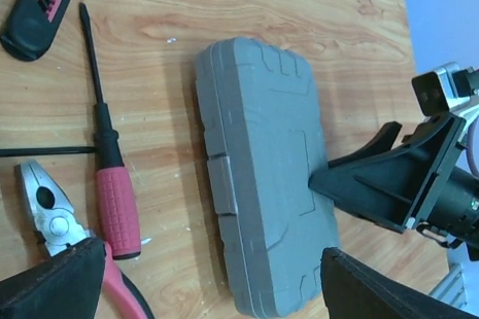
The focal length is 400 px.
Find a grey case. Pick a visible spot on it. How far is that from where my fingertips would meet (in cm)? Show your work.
Where the fingertips would meet: pixel (210, 251), depth ~ 14.9 cm
Grey case: pixel (258, 95), depth ~ 28.5 cm
Ahead = object depth - fingertip depth = 28.5 - 14.9 = 13.6 cm
Right of the fingertips ~ 3.3 cm
Down from the fingertips ~ -9.4 cm
Total distance = sqrt(ahead**2 + right**2 + down**2) = sqrt(13.6**2 + 3.3**2 + (-9.4)**2) = 16.9 cm
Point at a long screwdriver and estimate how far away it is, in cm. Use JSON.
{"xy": [117, 208], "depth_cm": 23.7}
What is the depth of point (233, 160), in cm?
28.1
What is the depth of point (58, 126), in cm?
23.7
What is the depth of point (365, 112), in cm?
51.7
